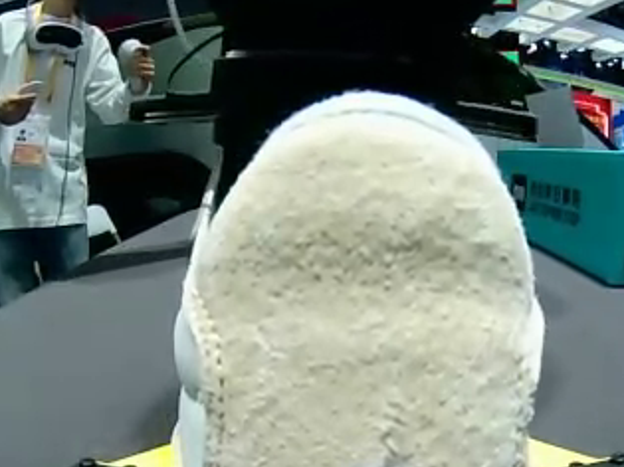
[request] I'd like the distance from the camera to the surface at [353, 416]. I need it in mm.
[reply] I'd say 57 mm.
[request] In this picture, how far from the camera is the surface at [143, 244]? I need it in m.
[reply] Looks like 0.601 m.
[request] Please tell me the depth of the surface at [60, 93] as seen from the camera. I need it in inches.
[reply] Roughly 38.0 in.
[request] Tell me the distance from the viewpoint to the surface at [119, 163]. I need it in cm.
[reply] Roughly 252.1 cm.
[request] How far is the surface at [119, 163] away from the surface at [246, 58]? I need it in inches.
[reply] They're about 107.9 in apart.
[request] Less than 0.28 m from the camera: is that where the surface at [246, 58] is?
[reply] yes
